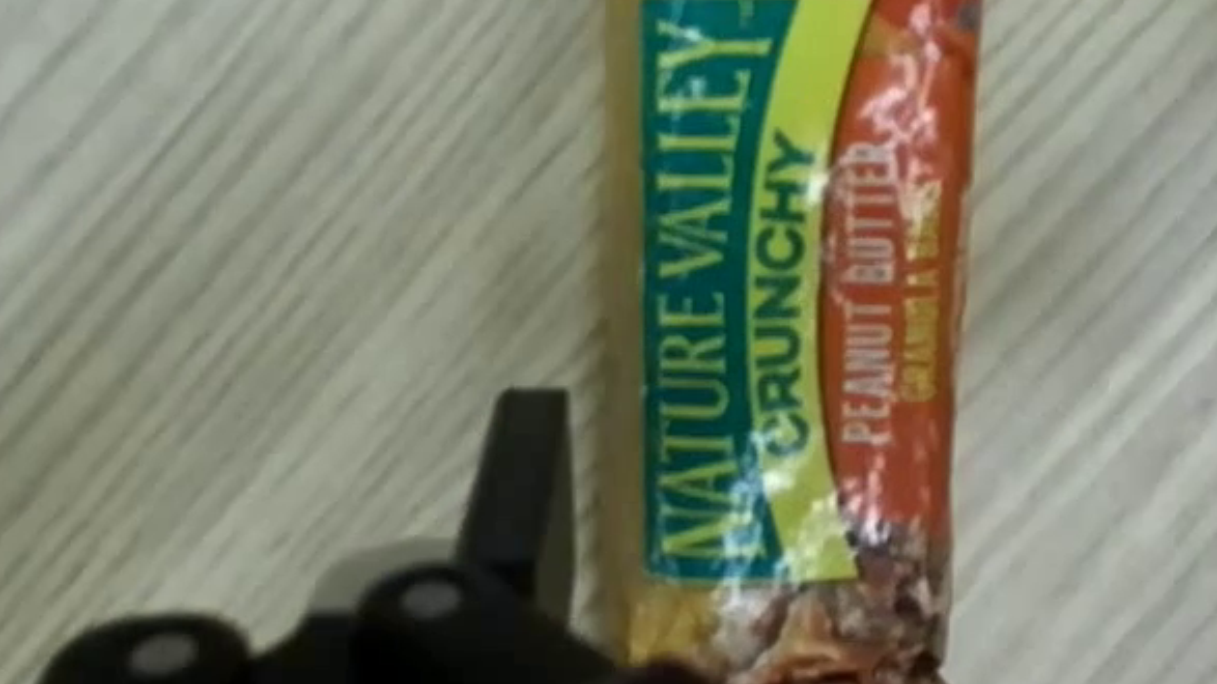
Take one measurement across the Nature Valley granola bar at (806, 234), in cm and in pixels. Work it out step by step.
Real span ≈ 4.0 cm
Opposite edges: (606, 222), (962, 245)
Apparent span = √((962 − 606)² + (245 − 222)²) = 357 px
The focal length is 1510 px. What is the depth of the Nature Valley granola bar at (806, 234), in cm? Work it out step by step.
Distance = focal length × real span ÷ apparent span = 1510 × 4.0 ÷ 357 = 16.9 cm
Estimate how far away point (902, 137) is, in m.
0.165
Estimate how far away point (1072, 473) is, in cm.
20.3
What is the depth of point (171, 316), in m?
0.186
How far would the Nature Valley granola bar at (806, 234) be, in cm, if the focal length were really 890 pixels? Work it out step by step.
Distance = focal length × real span ÷ apparent span = 890 × 4.0 ÷ 357 = 10.0 cm
